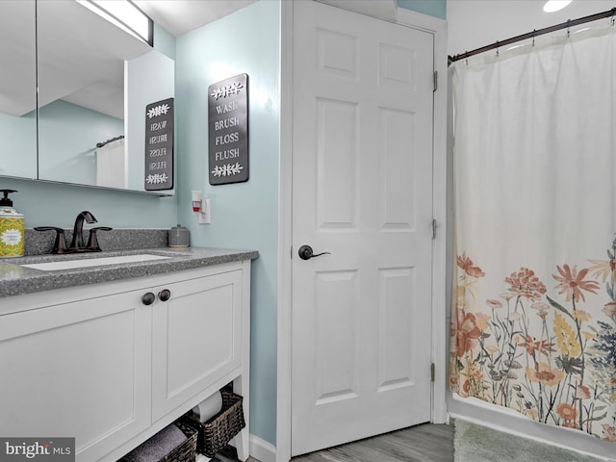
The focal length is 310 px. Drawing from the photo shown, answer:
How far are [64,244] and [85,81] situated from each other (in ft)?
2.39

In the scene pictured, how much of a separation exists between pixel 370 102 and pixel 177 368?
1.47 m

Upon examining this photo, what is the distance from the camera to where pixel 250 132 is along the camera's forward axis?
1.56m

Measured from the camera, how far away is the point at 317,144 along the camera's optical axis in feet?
5.03

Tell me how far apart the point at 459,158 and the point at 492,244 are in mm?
508

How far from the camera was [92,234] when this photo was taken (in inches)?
53.9

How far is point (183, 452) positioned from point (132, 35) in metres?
1.88

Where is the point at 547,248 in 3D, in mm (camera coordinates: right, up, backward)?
(1172, -87, -1538)

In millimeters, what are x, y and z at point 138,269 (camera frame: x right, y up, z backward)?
(-498, -114, -920)

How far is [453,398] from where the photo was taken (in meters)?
1.82

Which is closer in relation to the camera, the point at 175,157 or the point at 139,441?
the point at 139,441

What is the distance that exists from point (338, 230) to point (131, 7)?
152 centimetres

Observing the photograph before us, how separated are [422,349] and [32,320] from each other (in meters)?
1.69

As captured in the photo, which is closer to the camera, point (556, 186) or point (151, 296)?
point (151, 296)

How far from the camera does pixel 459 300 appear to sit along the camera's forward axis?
1769mm

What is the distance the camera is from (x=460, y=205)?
1.76m

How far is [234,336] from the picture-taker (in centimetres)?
141

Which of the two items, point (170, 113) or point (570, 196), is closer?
point (570, 196)

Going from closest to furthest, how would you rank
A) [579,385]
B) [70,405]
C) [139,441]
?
[70,405], [139,441], [579,385]

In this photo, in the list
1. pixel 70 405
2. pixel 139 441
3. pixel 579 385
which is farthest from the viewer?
pixel 579 385

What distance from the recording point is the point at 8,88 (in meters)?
1.15

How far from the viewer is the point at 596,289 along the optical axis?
4.71ft

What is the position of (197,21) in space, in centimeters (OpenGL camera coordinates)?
(-59, 113, -169)
